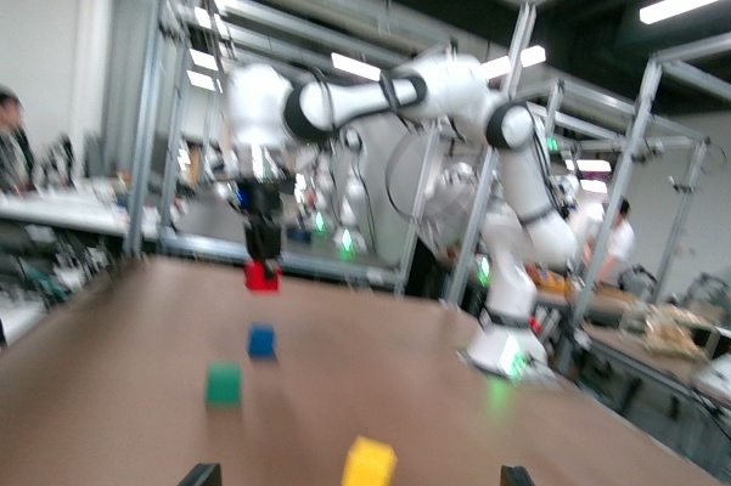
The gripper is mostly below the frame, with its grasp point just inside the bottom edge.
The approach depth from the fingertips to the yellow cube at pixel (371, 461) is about 40.5 centimeters.
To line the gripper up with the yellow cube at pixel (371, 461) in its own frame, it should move 1.7 centimeters left and 17.7 centimeters down.
